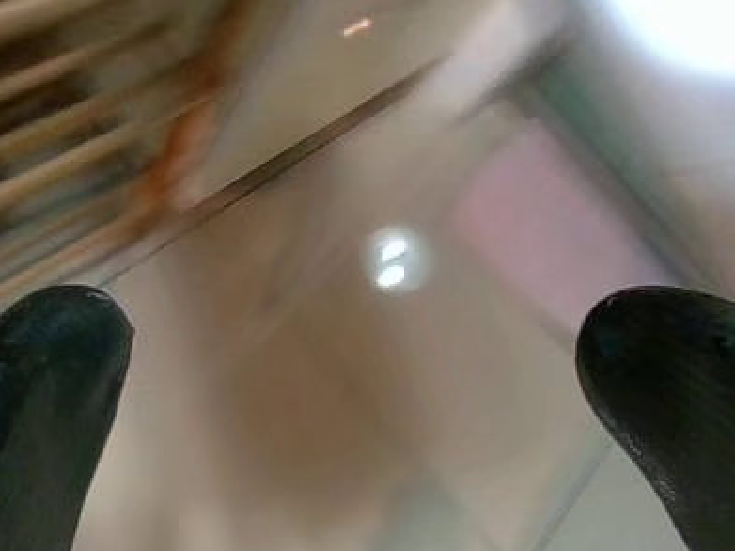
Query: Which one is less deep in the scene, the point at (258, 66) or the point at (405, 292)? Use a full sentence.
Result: Weighing the point at (258, 66) against the point at (405, 292) for camera distance, the nearer is the point at (258, 66).
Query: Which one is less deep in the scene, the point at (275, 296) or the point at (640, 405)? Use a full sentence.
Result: Weighing the point at (275, 296) against the point at (640, 405) for camera distance, the nearer is the point at (640, 405).
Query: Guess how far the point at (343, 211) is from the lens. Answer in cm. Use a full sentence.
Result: The estimated depth of the point at (343, 211) from the camera is 89.6 centimetres.
